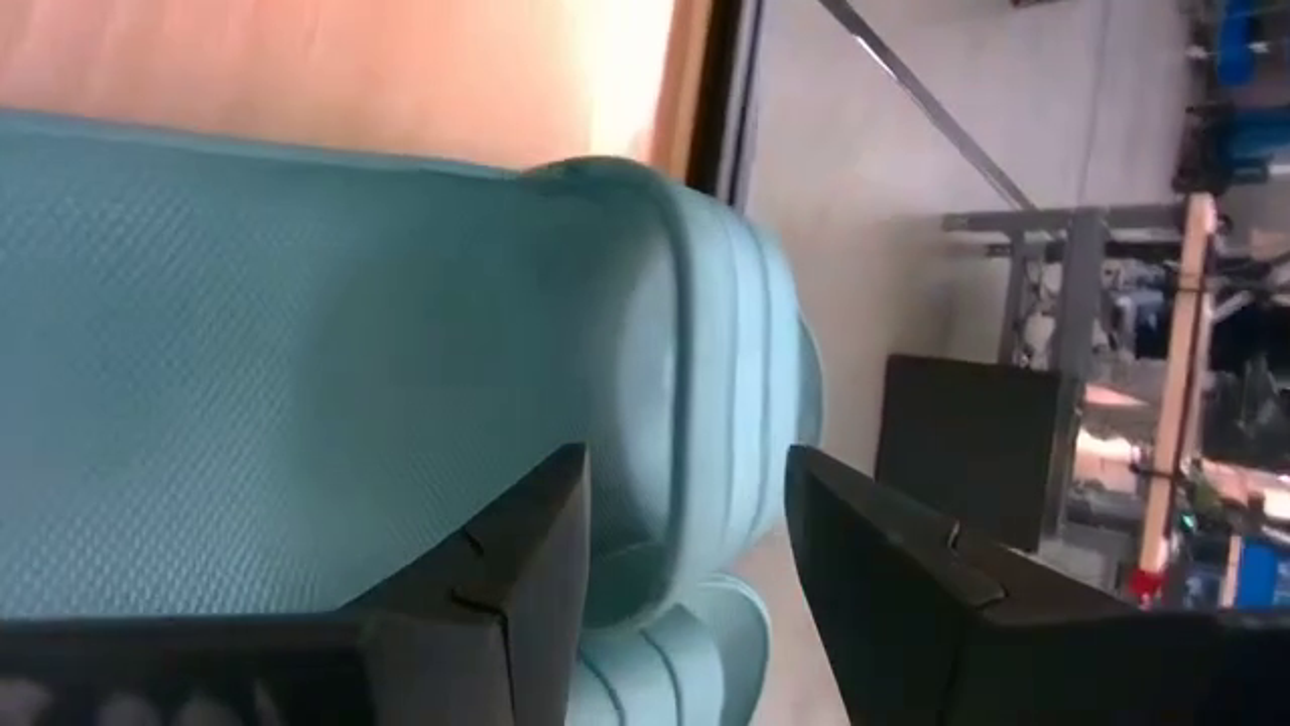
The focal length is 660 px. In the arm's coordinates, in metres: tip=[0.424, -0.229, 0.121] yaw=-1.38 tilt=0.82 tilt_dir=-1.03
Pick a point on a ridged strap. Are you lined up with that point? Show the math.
Ridged strap: at (696, 384)
Where the gripper would land, going straight down: (515, 421)
Offset right in the picture ~ 0.024 m
Offset up in the picture ~ 0.009 m
Picture right, in the arm's axes = (cos(yaw), sin(yaw)) = (cos(-1.38), sin(-1.38)) = (0.190, -0.982)
Picture up, in the arm's axes = (-sin(yaw), cos(yaw)) = (0.982, 0.190)
Move = offset right * picture right + offset up * picture up = 0.024 * (0.190, -0.982) + 0.009 * (0.982, 0.190) = (0.013, -0.022) m
New position = tip + move = (0.424, -0.229) + (0.013, -0.022) = (0.437, -0.251) m
Distance to move = sqrt(0.013**2 + (-0.022)**2) = 0.026 m
Lined up (within 0.02 m)? 0.026 >= 0.02, so no
